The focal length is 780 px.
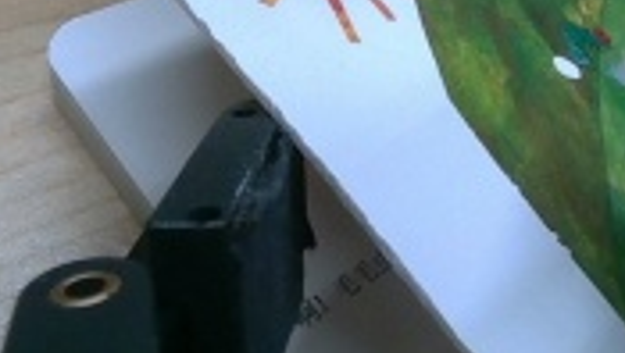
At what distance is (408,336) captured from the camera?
11.4 centimetres

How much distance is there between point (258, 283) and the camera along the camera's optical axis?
79 millimetres

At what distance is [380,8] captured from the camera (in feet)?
0.36

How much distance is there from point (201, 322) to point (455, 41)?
0.06m

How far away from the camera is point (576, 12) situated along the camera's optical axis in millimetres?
140

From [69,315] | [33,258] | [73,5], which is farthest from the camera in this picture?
[73,5]

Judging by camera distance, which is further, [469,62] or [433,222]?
[469,62]

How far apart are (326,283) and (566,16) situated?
0.07 meters

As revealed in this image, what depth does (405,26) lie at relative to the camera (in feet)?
0.36

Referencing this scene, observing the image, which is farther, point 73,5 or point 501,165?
point 73,5

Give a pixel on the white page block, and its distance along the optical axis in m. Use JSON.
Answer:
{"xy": [183, 123], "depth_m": 0.142}

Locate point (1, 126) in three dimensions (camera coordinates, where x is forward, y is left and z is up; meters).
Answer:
(0.142, 0.053, 0.009)

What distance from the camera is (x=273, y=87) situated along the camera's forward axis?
0.297ft

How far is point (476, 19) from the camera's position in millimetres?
120

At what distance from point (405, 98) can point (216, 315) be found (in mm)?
38

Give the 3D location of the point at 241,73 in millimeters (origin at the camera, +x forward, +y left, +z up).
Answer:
(91, 8, 12)

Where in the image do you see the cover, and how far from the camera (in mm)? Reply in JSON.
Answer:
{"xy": [483, 69], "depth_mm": 110}

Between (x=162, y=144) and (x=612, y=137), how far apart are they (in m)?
0.08

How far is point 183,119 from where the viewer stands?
14.2cm
